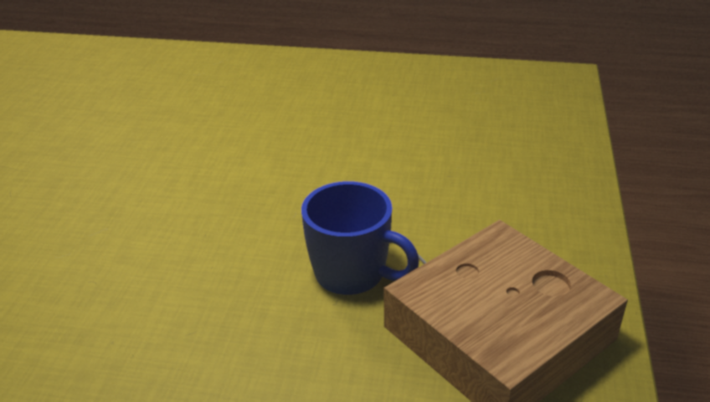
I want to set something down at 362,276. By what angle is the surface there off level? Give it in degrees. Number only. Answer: 82
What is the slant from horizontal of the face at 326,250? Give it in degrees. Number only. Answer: 87
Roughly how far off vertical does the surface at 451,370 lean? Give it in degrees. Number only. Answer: 0
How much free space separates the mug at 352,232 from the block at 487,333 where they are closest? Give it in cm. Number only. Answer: 0.5
